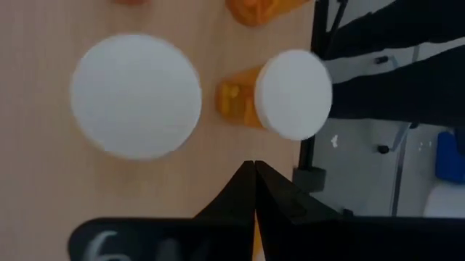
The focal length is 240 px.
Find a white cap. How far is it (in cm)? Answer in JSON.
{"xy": [136, 93], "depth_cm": 8.4}
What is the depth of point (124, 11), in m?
0.142
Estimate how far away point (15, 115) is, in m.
0.122
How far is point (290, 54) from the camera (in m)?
0.110
